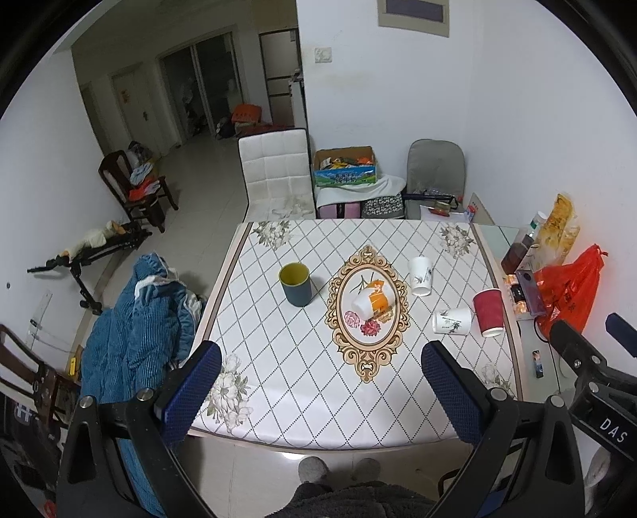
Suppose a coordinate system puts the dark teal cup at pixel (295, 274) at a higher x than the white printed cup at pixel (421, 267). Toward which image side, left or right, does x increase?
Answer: Left.
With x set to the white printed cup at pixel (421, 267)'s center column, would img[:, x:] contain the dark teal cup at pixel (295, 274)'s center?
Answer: No.
